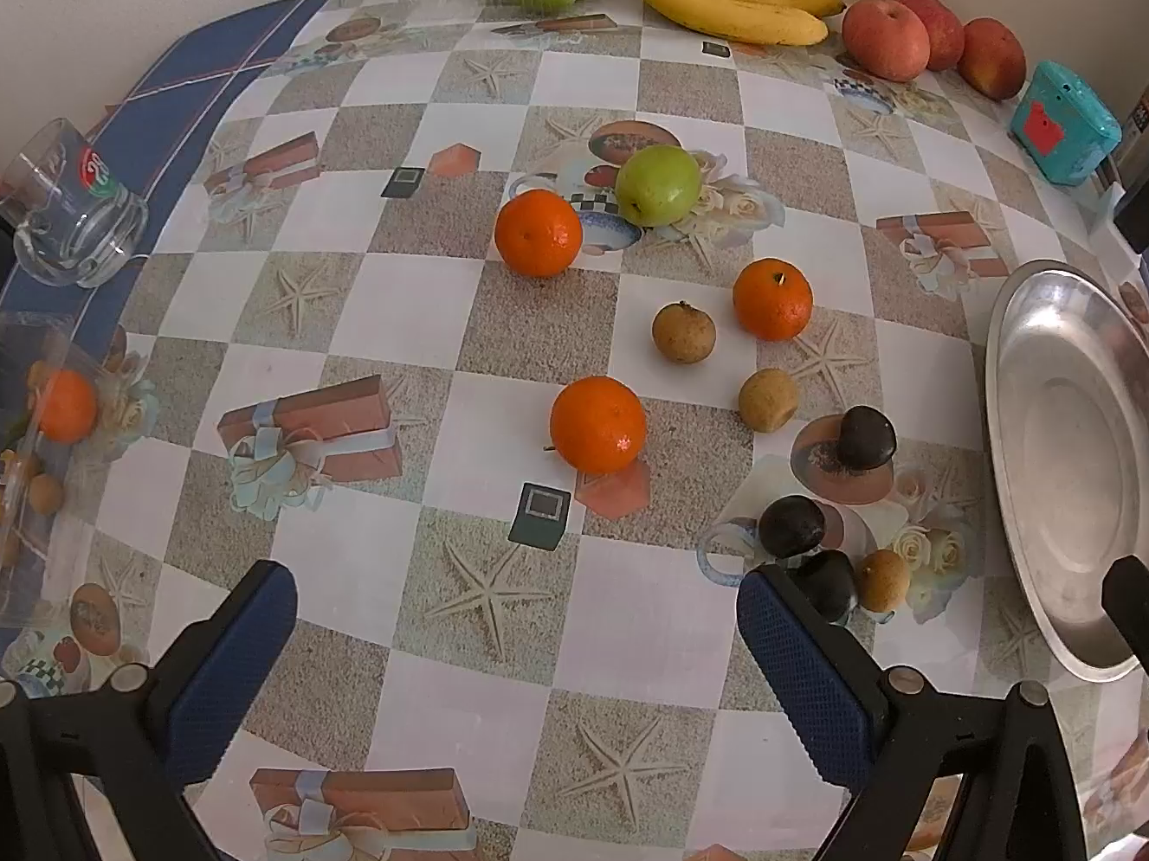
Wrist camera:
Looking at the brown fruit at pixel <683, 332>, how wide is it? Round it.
3 centimetres.
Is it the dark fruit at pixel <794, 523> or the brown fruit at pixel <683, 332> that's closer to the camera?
The dark fruit.
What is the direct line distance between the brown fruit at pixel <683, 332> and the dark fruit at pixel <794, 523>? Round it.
9 centimetres.
